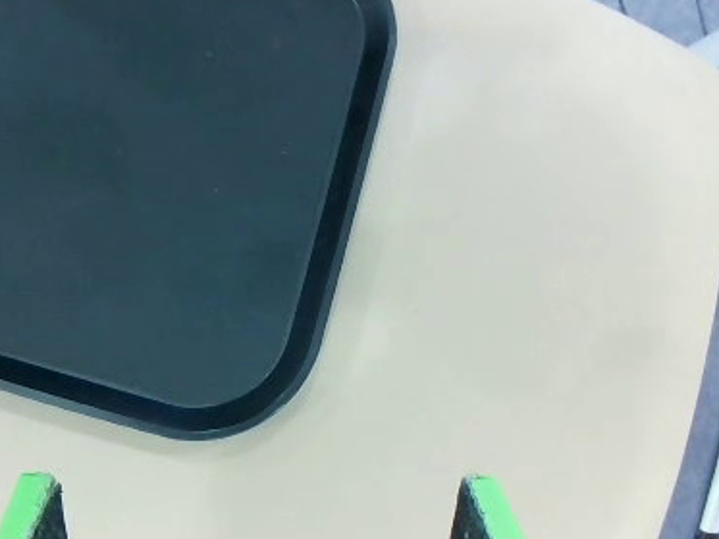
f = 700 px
<question>I'd like to know the distance between point (436, 266) and point (141, 243). Give it in centimetres. Just the number.</question>
<answer>14.7</answer>
<question>I'd like to know the distance between point (317, 353) and point (635, 25). Give it in centimetres. Just the number.</question>
<answer>28.5</answer>
<question>I'd like to know the distance between point (193, 526) and point (253, 43). Give it in centimetres. Just the number.</question>
<answer>24.4</answer>
<question>Point (193, 526) — depth? Give it in centimetres. Just the number.</question>
<answer>31.8</answer>
<question>How far away does point (594, 430) sit from the point where this was shot? Give it in centimetres. Just the number.</question>
<answer>37.1</answer>
